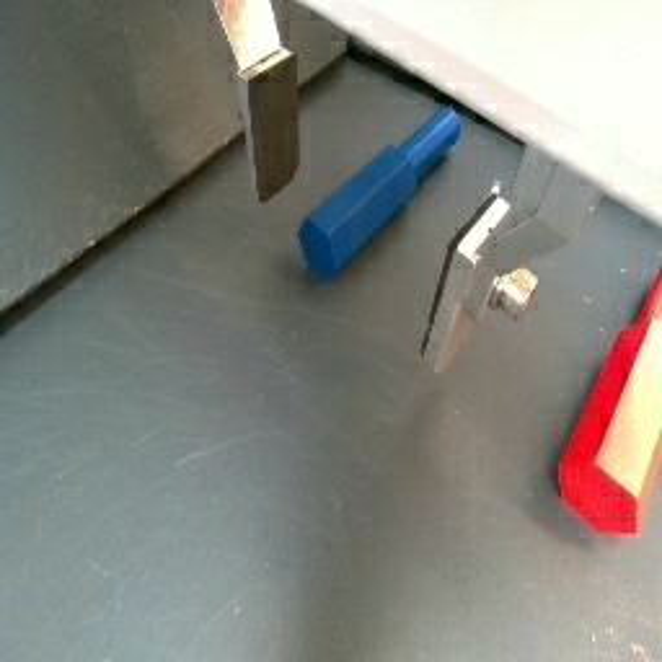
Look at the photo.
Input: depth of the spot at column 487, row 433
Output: 13.8 cm
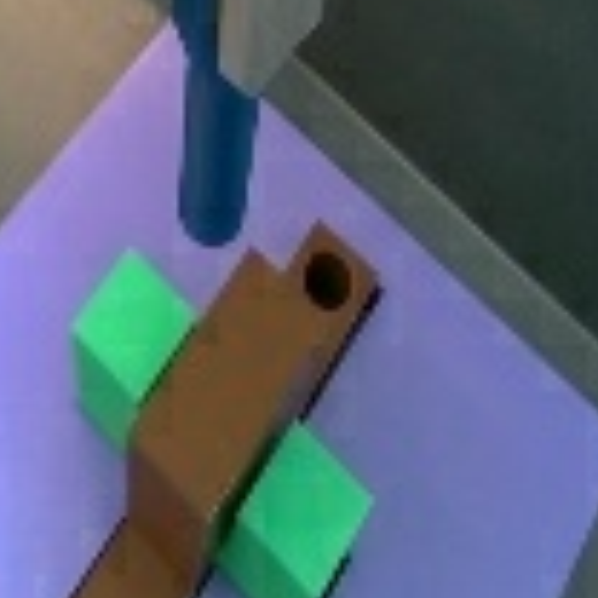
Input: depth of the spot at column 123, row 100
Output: 38.3 cm
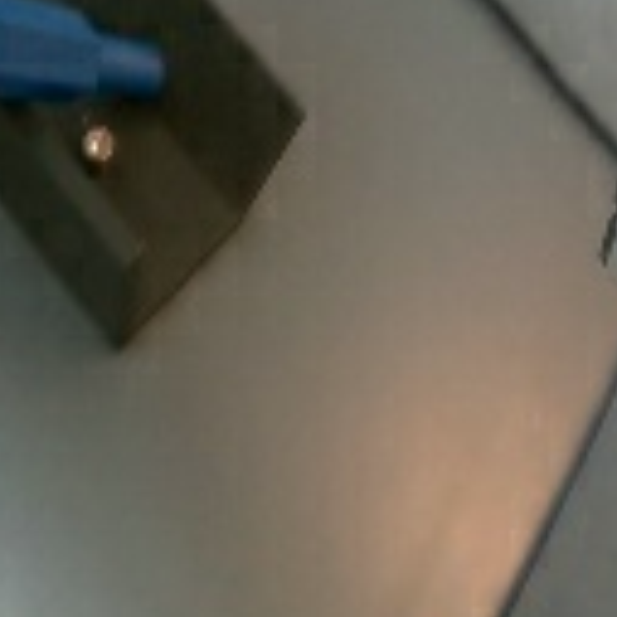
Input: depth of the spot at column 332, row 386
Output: 29.0 cm
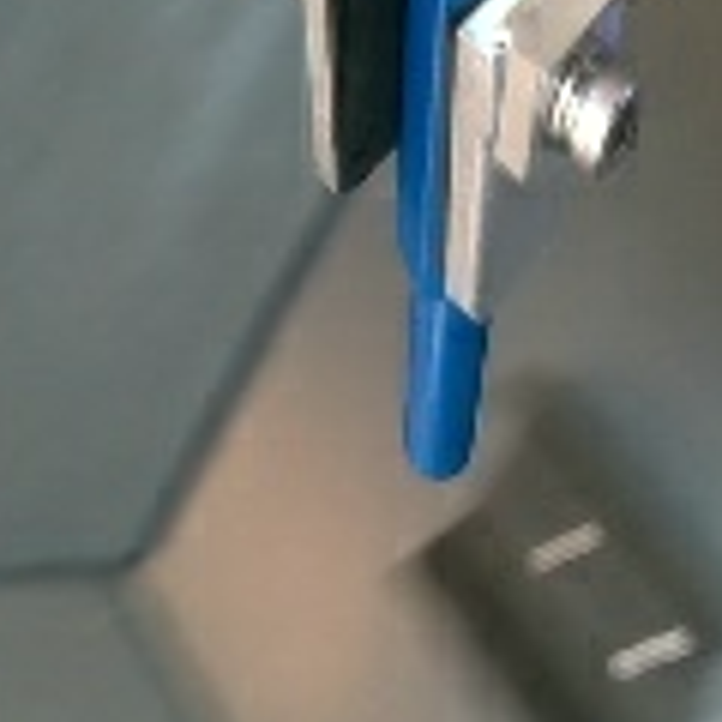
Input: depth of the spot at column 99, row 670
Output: 53.5 cm
